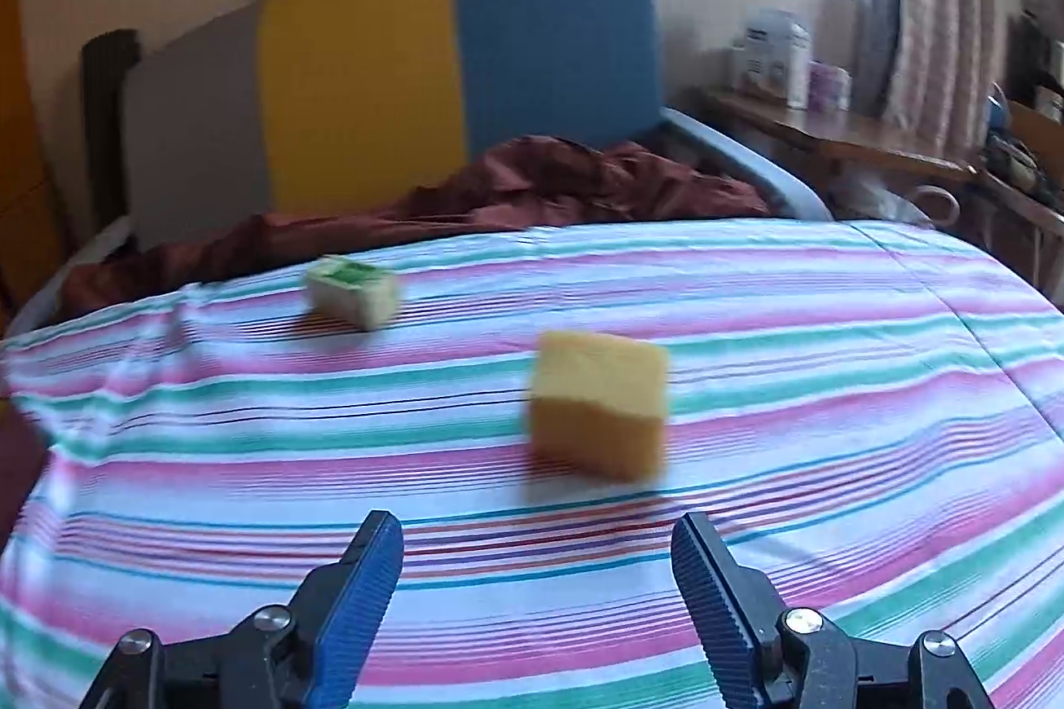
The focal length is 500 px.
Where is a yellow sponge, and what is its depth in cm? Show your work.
Position in the image: (599, 394)
Endpoints: (530, 400), (667, 410)
Span in pixels = √((667 − 530)² + (410 − 400)²) = 137 px
Actual span ≈ 5.6 cm
Depth = focal length × actual span / span in pixels = 500 × 5.6 / 137 = 20.4 cm
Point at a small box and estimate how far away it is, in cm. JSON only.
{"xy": [354, 292], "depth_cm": 29.3}
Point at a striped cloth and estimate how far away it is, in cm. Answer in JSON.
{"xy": [893, 432], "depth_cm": 21.8}
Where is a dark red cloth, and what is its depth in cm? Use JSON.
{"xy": [530, 182], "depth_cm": 53.7}
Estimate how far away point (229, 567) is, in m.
0.17
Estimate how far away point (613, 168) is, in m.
0.57
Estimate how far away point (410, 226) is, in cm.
42.0
